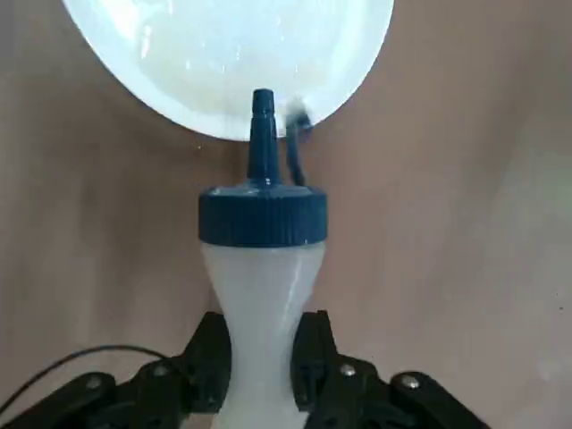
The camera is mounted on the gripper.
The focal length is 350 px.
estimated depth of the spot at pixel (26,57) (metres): 0.167
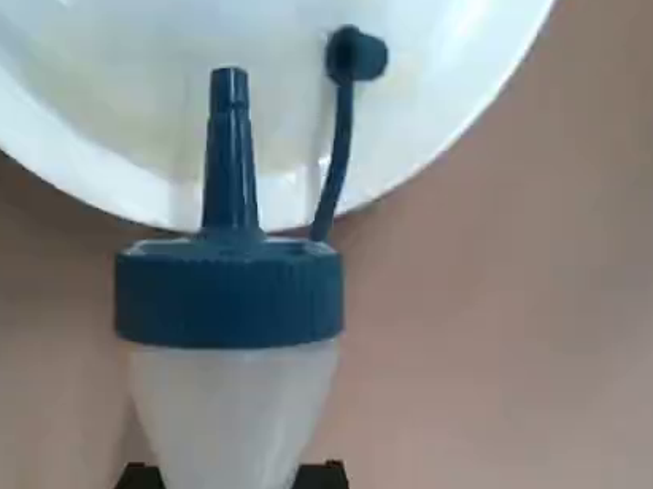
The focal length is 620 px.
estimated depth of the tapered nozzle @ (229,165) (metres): 0.127
